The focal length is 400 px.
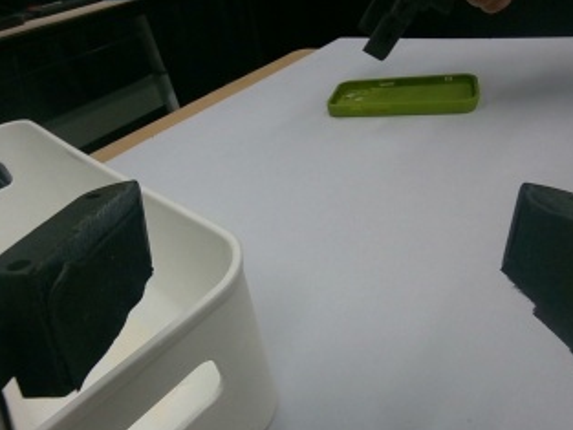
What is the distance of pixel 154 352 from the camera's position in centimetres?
11.0

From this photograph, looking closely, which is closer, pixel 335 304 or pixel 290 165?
pixel 335 304

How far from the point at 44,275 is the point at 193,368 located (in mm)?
73

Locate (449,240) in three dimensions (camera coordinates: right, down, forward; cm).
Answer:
(10.5, 1.6, 25.1)

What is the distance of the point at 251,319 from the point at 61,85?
6.895 ft

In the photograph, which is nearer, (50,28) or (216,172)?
(216,172)

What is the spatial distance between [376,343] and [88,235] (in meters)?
0.17

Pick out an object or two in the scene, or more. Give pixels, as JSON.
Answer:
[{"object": "case", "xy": [405, 94]}]

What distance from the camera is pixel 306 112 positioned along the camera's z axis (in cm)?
45.9

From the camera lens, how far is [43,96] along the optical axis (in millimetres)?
1815

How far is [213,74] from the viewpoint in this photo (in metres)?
2.53

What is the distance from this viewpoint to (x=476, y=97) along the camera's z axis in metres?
0.38

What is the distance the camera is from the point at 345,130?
403 mm

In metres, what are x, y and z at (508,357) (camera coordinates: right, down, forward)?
(0.104, 0.067, 0.183)

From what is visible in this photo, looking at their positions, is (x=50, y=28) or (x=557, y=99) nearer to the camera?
(x=557, y=99)

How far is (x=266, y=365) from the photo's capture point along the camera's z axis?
16.4 cm

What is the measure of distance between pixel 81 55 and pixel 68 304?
213.8cm

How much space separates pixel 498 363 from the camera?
7.14 inches
